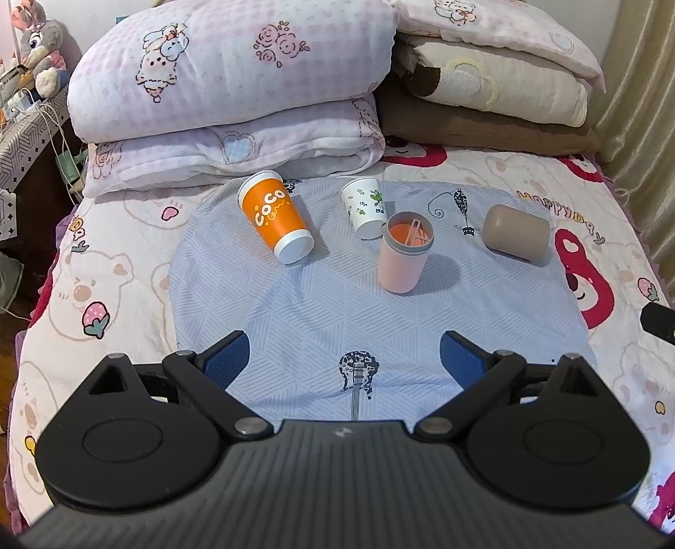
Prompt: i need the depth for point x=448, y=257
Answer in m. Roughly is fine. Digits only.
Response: 0.48

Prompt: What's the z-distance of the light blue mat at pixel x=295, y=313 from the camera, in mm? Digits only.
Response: 420

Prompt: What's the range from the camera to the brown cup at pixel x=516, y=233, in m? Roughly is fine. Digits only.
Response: 0.44

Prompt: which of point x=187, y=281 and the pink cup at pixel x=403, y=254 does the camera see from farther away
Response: point x=187, y=281

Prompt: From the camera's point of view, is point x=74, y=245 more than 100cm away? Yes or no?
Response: no

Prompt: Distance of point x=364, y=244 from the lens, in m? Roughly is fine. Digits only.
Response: 0.49

